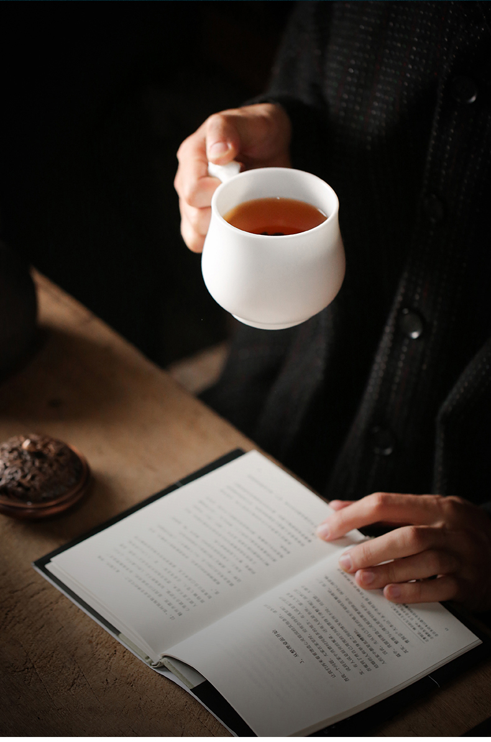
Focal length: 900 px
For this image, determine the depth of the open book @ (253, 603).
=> 0.598 m
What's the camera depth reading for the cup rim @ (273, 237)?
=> 0.521 m
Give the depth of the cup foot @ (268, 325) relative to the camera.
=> 0.571 m
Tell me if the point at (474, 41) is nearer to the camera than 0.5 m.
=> no
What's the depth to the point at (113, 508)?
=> 0.674 m
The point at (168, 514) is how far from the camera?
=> 0.659 m
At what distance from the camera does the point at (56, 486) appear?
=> 0.657 m
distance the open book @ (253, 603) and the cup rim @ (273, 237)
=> 0.245 m
